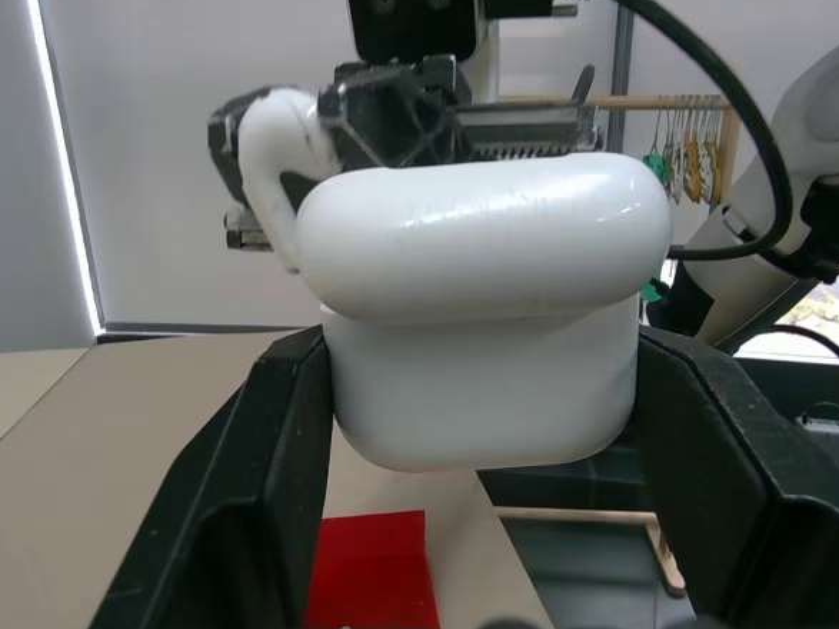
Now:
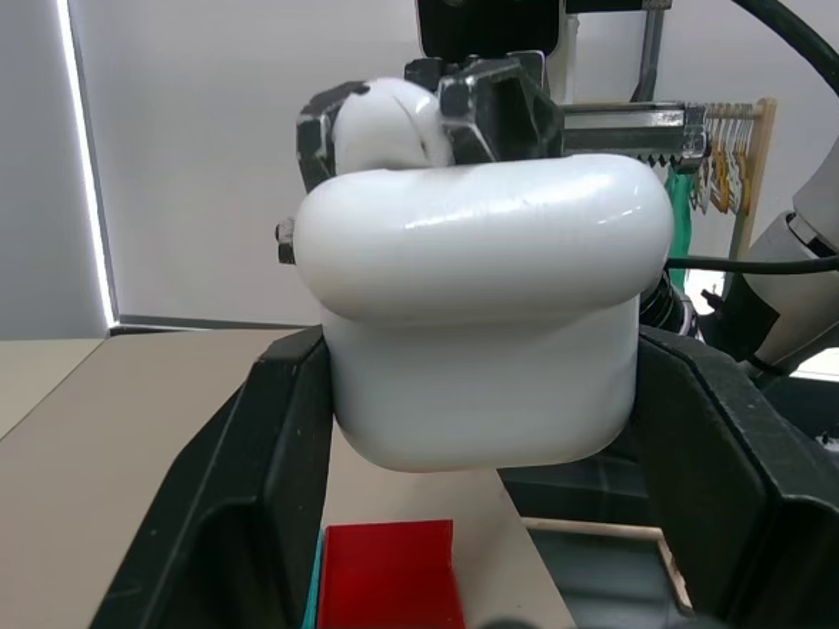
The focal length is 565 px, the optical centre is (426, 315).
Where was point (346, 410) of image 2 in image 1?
on the gripper
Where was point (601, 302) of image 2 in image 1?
on the gripper
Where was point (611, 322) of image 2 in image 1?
on the gripper
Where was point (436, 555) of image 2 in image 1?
[409, 544]
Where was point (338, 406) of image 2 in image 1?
on the gripper
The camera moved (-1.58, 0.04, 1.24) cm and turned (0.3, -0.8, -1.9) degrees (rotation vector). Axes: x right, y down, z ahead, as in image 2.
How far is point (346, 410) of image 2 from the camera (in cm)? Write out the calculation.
Same point in image 1: it moves with the camera, so can't triangulate
Estimated depth ≈ 9.1 cm
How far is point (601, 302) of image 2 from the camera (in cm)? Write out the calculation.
Same point in image 1: it moves with the camera, so can't triangulate
Estimated depth ≈ 7.7 cm
